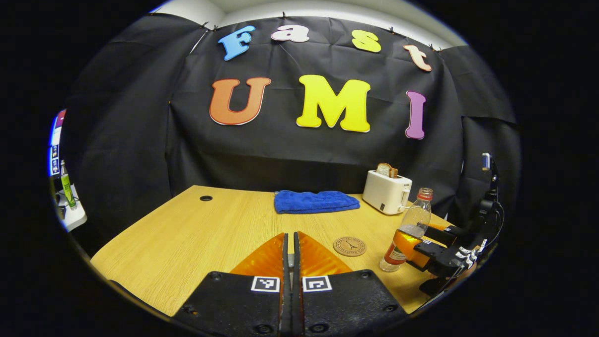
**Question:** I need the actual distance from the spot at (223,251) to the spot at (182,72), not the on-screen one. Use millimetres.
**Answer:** My estimate is 1077 millimetres.

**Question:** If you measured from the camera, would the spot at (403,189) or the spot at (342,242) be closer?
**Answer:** I'd say the spot at (342,242).

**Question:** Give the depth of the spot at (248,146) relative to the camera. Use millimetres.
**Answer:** Roughly 695 millimetres.

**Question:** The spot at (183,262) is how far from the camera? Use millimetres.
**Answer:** The camera is 202 millimetres from the spot at (183,262).

